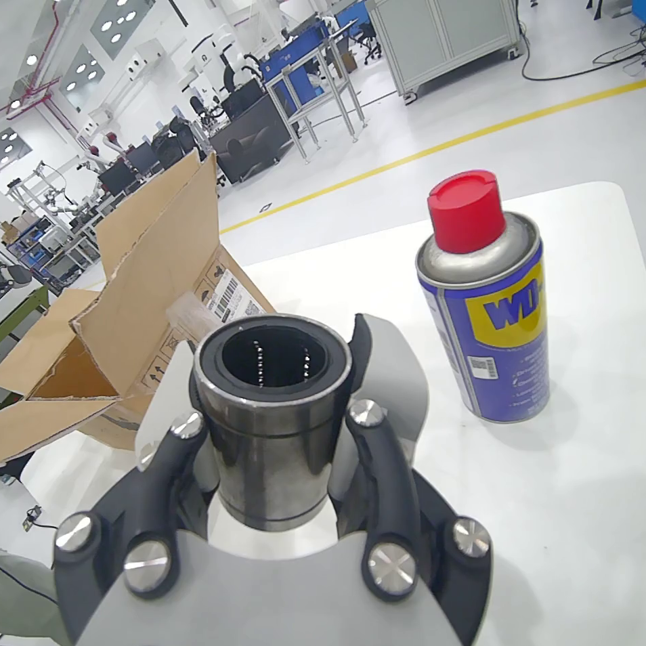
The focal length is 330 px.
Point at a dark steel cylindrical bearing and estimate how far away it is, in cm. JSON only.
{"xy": [269, 418], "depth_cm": 8.8}
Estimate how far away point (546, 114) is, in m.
1.605
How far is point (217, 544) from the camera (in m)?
0.337
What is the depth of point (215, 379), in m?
0.092
